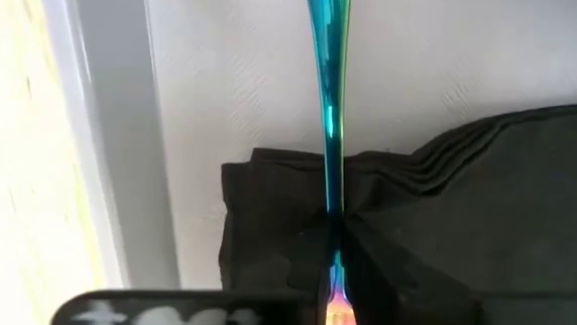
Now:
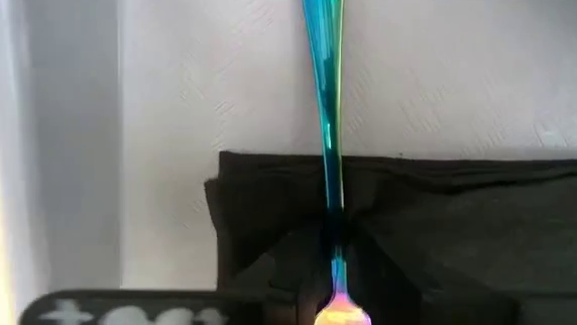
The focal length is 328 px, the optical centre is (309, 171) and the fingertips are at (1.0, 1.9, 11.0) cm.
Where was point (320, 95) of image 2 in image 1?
[320, 71]
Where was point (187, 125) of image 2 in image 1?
[213, 118]
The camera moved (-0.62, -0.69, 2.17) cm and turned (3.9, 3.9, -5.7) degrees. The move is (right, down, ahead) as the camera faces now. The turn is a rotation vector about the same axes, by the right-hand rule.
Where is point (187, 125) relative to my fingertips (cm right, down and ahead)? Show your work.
In image 1: (213, 118)
Lens distortion: small
Corrected for the turn = (213, 118) rotated by (-3.9, -3.9, 5.7) degrees = (194, 129)
Shift in x = 194 − 187 = 7 px, too small to triangulate
Depth by eye ≈ 11.0 cm
Right of the camera = (x − centre x) × depth ÷ focal length = (187 − 309) × 11.0 ÷ 328 = -4.1 cm
Down from the camera = (y − centre y) × depth ÷ focal length = (125 − 171) × 11.0 ÷ 328 = -1.5 cm
Offset = (right, down, depth) − fingertips = (-4.1, -1.5, 11.0) − (1.0, 1.9, 11.0) = (-5.1, -3.4, 0.0) cm
If I closed now, would that point be between the fingertips? no
